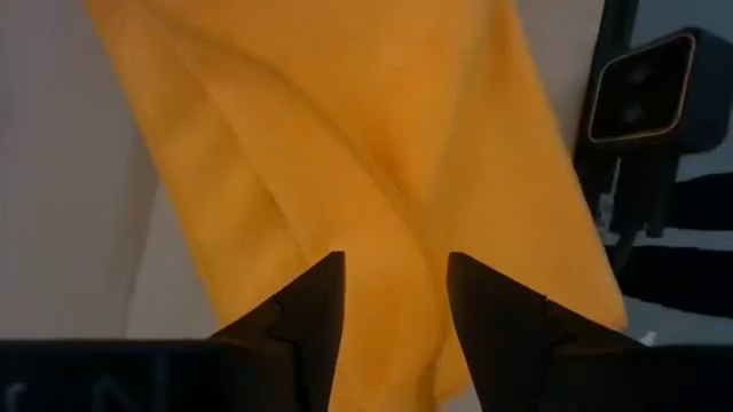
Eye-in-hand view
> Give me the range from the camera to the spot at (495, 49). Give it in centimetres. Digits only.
17.3
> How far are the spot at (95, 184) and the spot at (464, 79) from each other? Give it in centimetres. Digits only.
16.5
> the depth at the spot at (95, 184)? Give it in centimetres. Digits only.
15.3
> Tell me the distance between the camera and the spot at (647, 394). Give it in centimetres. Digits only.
4.2
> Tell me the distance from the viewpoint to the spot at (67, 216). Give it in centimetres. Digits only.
15.1
